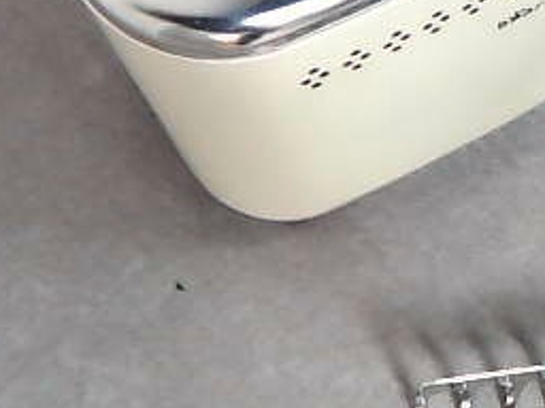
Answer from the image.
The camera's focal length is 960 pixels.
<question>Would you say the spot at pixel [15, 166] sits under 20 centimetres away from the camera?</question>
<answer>No</answer>
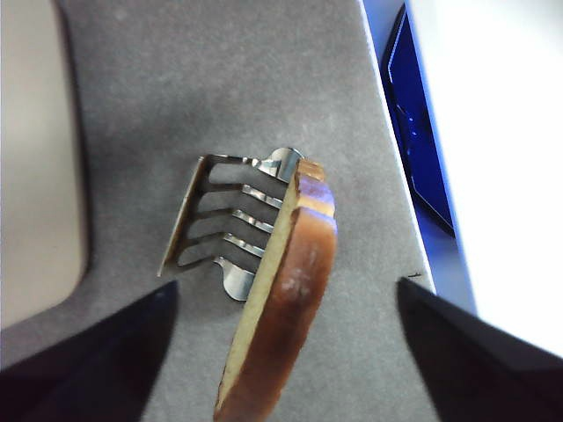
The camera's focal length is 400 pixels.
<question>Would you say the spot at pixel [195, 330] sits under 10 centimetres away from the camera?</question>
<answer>No</answer>
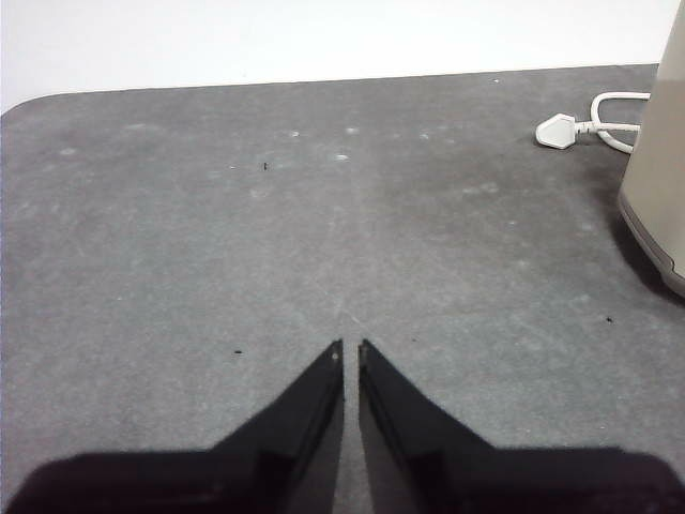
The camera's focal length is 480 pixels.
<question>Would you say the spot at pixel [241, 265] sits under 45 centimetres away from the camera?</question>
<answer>Yes</answer>
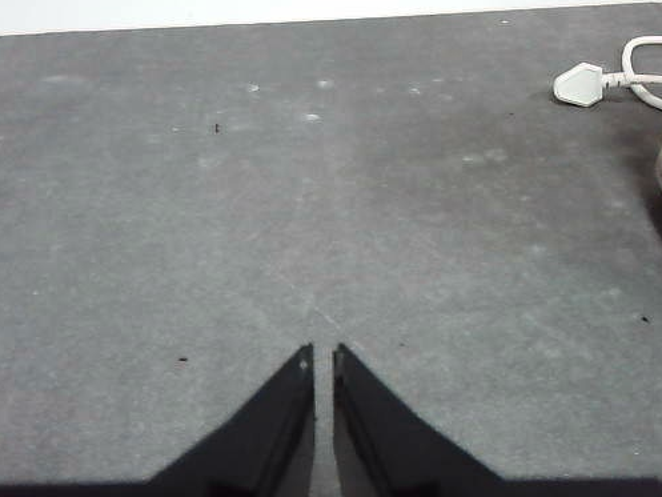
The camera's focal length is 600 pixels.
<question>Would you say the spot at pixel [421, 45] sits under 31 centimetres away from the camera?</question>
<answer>No</answer>
